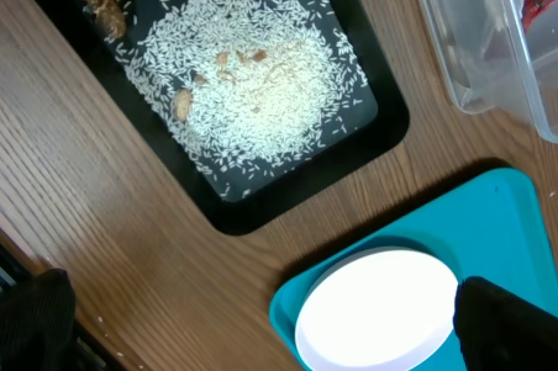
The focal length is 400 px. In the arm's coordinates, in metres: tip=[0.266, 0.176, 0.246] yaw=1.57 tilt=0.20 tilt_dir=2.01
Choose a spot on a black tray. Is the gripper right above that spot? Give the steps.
Black tray: pixel (236, 217)
Going straight down, the gripper lands at: (212, 82)
Gap right in the picture ≈ 0.016 m
Gap up in the picture ≈ -0.123 m
Picture right, in the arm's axes = (cos(yaw), sin(yaw)) = (cos(1.57), sin(1.57)) = (0.001, 1.000)
Picture up, in the arm's axes = (-sin(yaw), cos(yaw)) = (-1.000, 0.001)
Move = gap right * picture right + gap up * picture up = 0.016 * (0.001, 1.000) + (-0.123) * (-1.000, 0.001) = (0.123, 0.016) m
Goal = tip + move = (0.266, 0.176) + (0.123, 0.016) = (0.389, 0.192) m
Length of the move = sqrt(0.123^2 + 0.016^2) = 0.124 m
Lined up (within 0.02 m)? 0.124 >= 0.02, so no
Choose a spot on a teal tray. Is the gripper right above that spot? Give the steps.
Teal tray: pixel (478, 227)
Going straight down, the gripper lands at: (212, 82)
Gap right in the picture ≈ 0.279 m
Gap up in the picture ≈ -0.166 m
Picture right, in the arm's axes = (cos(yaw), sin(yaw)) = (cos(1.57), sin(1.57)) = (0.001, 1.000)
Picture up, in the arm's axes = (-sin(yaw), cos(yaw)) = (-1.000, 0.001)
Move = gap right * picture right + gap up * picture up = 0.279 * (0.001, 1.000) + (-0.166) * (-1.000, 0.001) = (0.166, 0.279) m
Goal = tip + move = (0.266, 0.176) + (0.166, 0.279) = (0.432, 0.455) m
Length of the move = sqrt(0.166^2 + 0.279^2) = 0.325 m
Lined up (within 0.02 m)? 0.325 >= 0.02, so no
